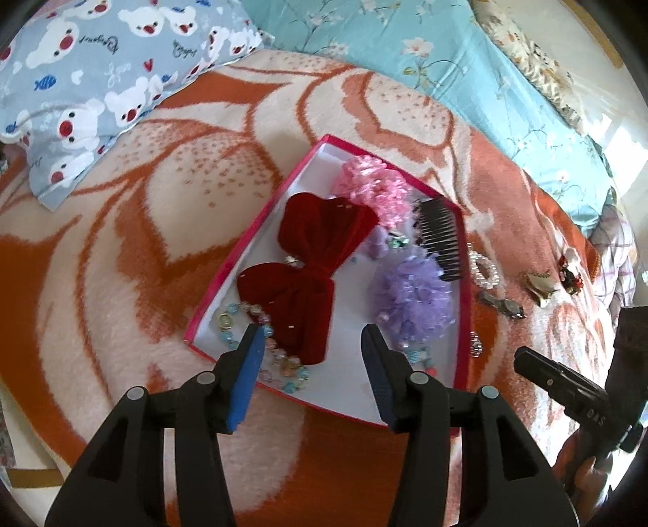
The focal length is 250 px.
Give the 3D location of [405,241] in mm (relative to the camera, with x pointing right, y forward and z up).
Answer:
(95, 242, 24)

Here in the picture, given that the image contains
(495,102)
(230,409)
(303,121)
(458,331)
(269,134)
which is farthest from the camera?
(495,102)

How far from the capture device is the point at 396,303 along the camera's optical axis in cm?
18.5

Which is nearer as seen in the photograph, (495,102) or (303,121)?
(303,121)

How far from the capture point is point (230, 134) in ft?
0.924

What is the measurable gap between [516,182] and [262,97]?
606mm

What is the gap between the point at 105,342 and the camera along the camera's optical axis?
129 mm

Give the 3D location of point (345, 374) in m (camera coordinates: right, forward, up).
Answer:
(0.025, 0.172, -0.080)

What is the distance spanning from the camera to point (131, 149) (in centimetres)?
22.6

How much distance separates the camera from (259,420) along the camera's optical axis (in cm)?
13.8

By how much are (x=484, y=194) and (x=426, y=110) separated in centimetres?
21.2

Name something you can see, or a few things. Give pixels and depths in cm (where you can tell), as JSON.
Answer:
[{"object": "black comb", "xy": [440, 239], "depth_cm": 25.1}, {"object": "purple scrunchie", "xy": [413, 296], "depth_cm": 18.5}, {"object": "bear-print pillow", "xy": [101, 81]}, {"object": "red-rimmed box", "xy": [251, 239], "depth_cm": 19.1}, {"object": "red velvet bow", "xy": [312, 264], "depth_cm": 18.3}, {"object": "pink scrunchie", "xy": [377, 191], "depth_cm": 24.2}]

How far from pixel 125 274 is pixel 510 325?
42.6cm

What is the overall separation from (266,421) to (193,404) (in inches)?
3.83

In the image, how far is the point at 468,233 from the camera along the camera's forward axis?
34.6 centimetres

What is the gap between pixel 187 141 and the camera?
254 millimetres

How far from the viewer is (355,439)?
14.5 centimetres

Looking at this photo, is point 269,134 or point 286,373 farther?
point 269,134
